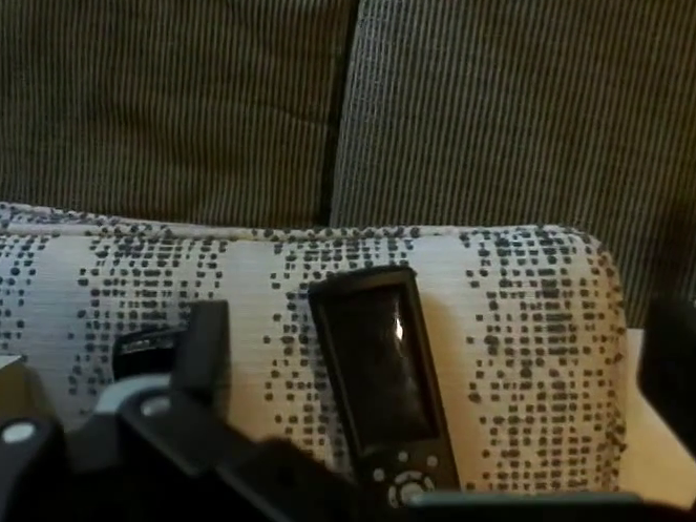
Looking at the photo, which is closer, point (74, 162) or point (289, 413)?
point (289, 413)

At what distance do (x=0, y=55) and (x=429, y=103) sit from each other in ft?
1.18

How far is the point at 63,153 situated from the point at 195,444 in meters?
0.58

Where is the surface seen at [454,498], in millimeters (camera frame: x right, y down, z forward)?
(13, 30, 100)

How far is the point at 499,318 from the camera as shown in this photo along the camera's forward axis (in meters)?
0.46

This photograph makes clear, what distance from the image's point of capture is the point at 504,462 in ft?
1.50

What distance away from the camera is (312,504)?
8.7cm

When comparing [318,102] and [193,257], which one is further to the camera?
[318,102]

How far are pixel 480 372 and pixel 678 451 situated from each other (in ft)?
0.63

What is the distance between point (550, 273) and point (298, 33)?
285 mm

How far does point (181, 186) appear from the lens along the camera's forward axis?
628 millimetres

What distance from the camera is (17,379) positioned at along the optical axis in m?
0.45

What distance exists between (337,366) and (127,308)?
132 mm

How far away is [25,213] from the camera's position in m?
0.57

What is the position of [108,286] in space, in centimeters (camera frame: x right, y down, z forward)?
(-14.6, 1.5, 46.1)

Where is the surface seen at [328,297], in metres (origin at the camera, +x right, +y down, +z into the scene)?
(-0.012, 0.021, 0.437)

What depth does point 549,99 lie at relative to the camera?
1.832ft

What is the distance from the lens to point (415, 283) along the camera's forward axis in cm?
44.0

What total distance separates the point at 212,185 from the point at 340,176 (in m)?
0.11

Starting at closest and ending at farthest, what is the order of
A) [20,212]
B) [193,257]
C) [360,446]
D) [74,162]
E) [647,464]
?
1. [360,446]
2. [193,257]
3. [647,464]
4. [20,212]
5. [74,162]

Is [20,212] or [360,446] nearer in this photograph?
[360,446]

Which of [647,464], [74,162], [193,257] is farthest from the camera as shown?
[74,162]

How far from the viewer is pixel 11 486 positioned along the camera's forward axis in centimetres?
9.4
